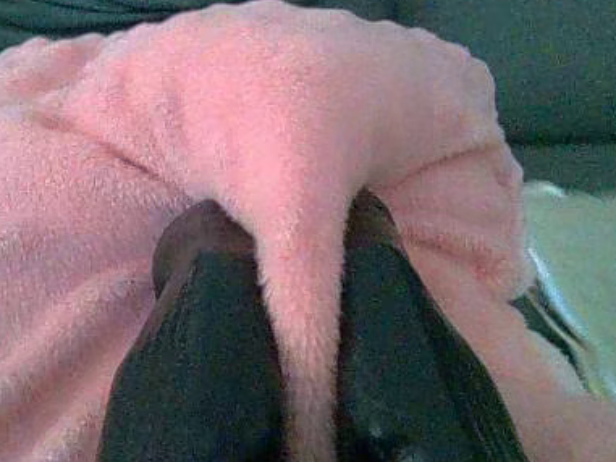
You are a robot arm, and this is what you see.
Point column 553, row 378 is at a depth of 10.2 cm.
Checking point column 484, row 231 against point column 49, row 294, the one with less depth is point column 49, row 294.
Measured from the camera, point column 592, row 436 is 8.6 cm away.
Point column 592, row 436 lies at a distance from point column 484, row 231 of about 5.1 cm.
The actual distance between point column 553, row 378 and point column 83, row 403 is close to 6.8 cm.
Between point column 280, row 60 and point column 383, row 91, the distance is 2.0 cm.
